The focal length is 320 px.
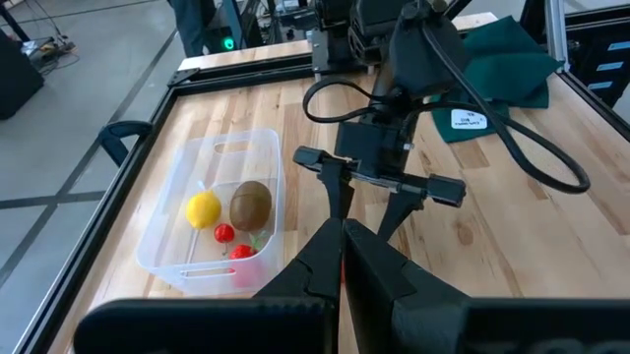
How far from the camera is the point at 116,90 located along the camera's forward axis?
8.927 feet

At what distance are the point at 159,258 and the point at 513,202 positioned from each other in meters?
0.455

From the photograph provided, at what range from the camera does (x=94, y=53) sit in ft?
11.136

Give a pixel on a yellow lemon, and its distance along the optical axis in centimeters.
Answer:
(203,208), 42.3 centimeters

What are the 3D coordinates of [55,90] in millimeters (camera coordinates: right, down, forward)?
(-2425, -828, 2917)

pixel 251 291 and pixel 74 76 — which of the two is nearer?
pixel 251 291

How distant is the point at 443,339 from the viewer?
4.3cm

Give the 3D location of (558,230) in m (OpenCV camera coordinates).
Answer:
(0.273, 0.057, 0.357)

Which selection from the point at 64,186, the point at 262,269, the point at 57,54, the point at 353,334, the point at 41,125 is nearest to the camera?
the point at 353,334

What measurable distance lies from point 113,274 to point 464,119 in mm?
549

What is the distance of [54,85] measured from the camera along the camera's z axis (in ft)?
9.855

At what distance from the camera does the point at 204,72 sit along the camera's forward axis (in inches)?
28.33

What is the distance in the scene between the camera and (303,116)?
0.584 metres

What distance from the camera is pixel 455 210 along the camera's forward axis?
39.6 cm

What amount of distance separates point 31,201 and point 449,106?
2.458 meters

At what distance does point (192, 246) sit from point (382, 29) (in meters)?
0.346

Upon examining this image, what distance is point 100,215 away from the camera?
46.3 cm

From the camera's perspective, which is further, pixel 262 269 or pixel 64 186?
pixel 64 186
